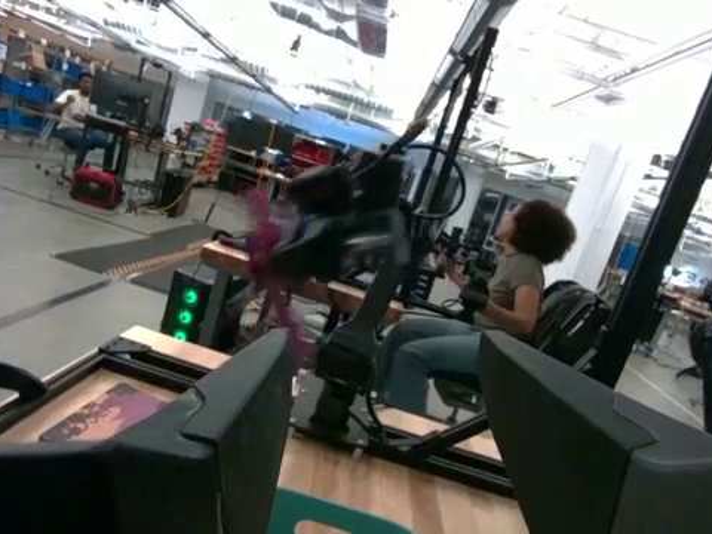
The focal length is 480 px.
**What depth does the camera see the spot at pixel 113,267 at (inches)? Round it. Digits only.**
149

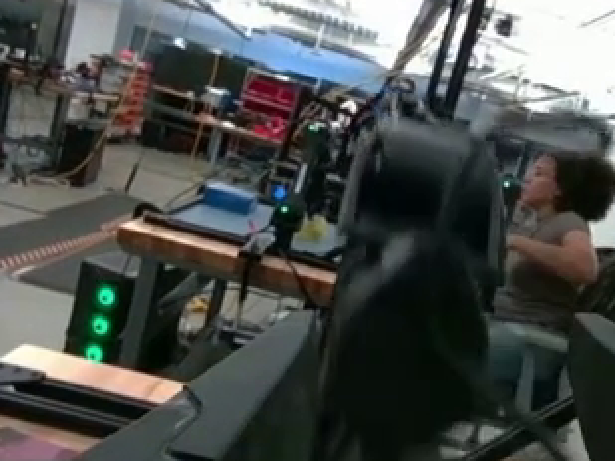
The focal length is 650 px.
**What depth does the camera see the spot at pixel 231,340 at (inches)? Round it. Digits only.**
102

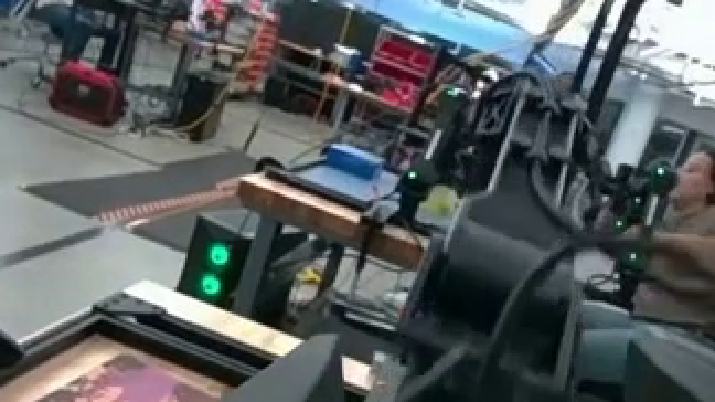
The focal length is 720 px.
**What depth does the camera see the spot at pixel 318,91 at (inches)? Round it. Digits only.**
235

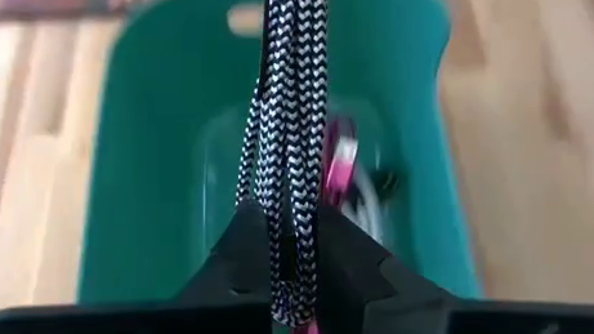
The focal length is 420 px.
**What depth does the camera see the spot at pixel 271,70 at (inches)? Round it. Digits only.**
4

